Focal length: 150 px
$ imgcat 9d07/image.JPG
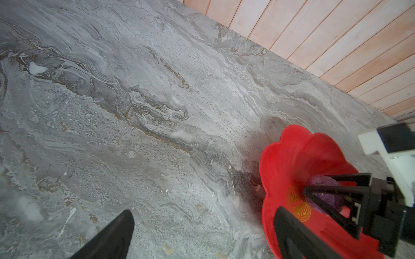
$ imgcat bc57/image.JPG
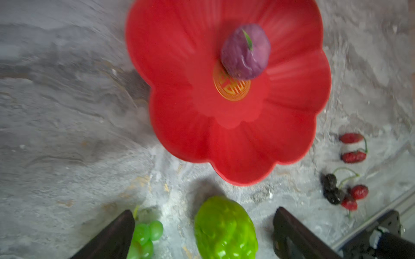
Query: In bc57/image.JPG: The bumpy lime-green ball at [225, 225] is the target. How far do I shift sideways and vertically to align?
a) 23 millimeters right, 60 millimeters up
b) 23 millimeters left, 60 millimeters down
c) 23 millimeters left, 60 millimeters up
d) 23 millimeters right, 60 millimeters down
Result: d
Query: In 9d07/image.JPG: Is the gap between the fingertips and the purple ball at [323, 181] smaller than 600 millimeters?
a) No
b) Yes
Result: b
